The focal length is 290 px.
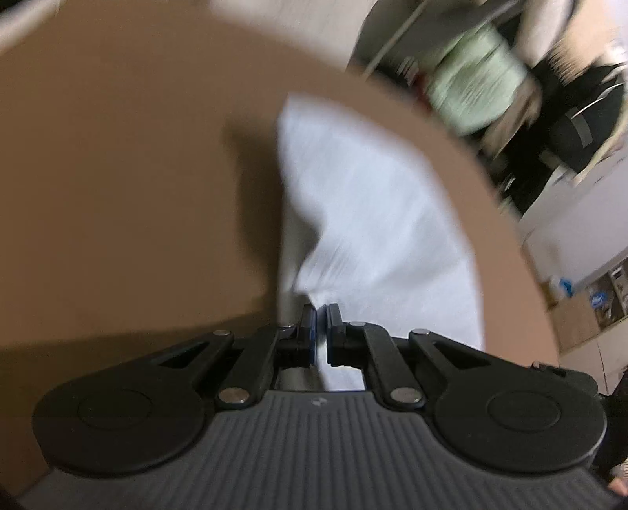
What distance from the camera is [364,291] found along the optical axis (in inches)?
7.15

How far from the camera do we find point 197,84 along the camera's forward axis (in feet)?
0.786

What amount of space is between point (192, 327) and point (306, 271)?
70 mm

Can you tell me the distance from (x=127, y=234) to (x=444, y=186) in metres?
0.465

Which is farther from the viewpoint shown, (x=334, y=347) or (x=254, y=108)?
(x=254, y=108)

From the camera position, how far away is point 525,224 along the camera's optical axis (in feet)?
7.845

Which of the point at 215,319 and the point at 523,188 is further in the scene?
the point at 523,188

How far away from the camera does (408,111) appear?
62.2cm

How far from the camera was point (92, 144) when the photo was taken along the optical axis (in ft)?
0.474

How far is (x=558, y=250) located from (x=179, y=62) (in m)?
3.168

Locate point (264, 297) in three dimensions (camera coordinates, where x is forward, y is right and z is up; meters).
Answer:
(0.163, -0.031, -0.029)

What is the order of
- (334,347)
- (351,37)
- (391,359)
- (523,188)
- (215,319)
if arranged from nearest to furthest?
(391,359), (334,347), (215,319), (351,37), (523,188)

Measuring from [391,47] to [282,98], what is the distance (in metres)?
0.809

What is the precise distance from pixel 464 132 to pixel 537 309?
0.882m

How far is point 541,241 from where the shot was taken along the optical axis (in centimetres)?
232.8

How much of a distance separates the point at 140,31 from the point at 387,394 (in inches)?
17.06

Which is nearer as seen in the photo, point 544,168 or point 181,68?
point 181,68

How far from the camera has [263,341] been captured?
0.089 metres

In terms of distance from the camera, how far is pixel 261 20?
22.35 inches

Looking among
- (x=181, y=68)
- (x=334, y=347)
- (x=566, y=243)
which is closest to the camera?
(x=334, y=347)

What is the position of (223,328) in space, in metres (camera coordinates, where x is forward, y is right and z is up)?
(0.140, -0.049, -0.042)

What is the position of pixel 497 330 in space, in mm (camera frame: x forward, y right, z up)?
(310, 227, -107)

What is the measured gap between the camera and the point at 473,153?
4.115ft
